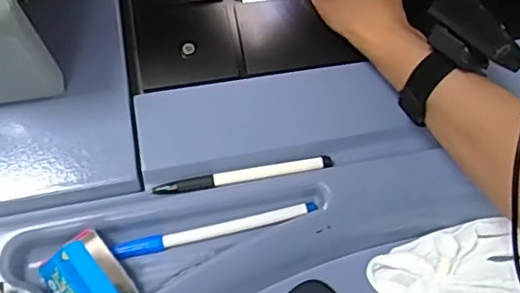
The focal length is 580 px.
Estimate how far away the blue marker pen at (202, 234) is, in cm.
42.6
